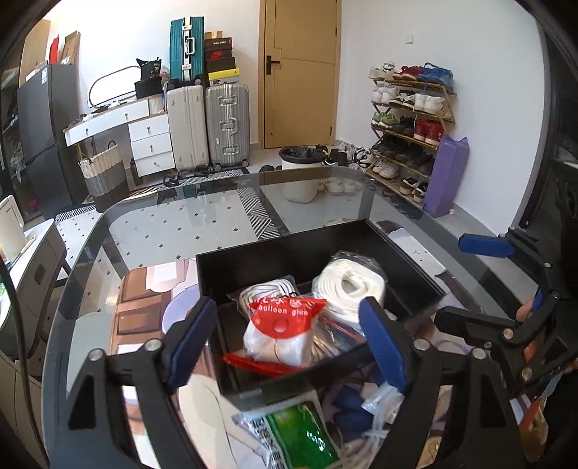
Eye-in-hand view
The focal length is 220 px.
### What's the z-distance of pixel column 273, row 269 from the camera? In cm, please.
Close to 21.4 cm.

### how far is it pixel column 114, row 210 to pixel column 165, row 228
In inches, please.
Roughly 8.3 in.

